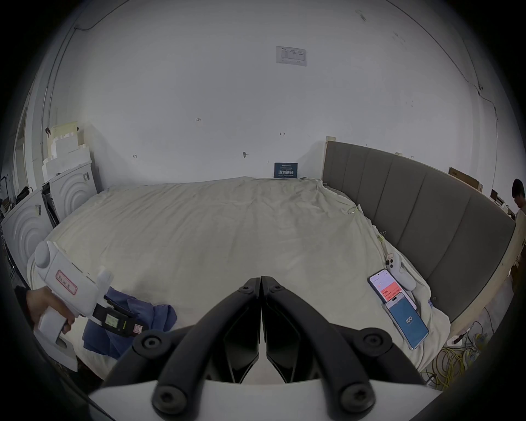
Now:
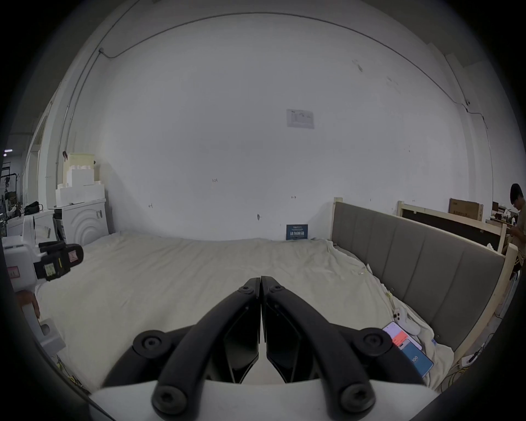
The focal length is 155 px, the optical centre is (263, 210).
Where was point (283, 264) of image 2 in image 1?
[267, 199]
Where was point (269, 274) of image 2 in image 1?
[250, 207]
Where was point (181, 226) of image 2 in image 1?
[166, 171]
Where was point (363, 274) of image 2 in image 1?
[354, 214]
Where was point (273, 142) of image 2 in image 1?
[260, 77]
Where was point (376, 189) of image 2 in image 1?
[373, 136]
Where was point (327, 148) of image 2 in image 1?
[321, 86]
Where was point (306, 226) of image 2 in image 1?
[295, 165]
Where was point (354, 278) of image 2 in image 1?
[342, 217]
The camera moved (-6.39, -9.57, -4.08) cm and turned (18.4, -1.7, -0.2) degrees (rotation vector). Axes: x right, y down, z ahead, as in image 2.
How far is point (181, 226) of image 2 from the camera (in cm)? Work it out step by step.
Same point in image 1: (166, 171)
Lens distortion: too large to triangulate
Depth ≈ 120.2 cm
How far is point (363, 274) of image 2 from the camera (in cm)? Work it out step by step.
Same point in image 1: (354, 214)
Lens distortion: too large to triangulate
Depth ≈ 58.5 cm
